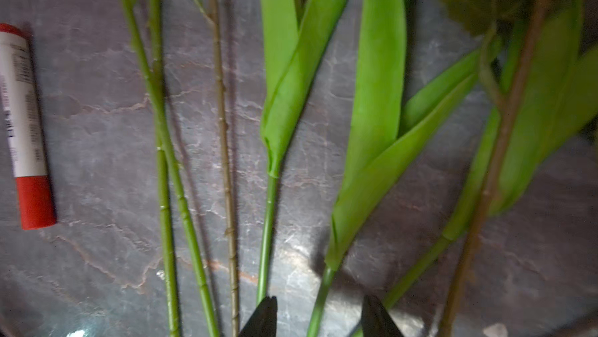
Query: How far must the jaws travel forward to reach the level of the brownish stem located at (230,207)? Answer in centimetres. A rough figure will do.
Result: about 5 cm
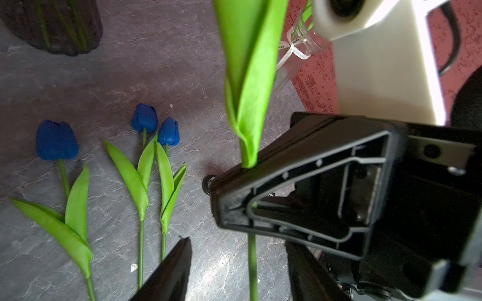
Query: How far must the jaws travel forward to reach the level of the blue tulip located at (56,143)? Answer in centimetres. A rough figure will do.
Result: about 11 cm
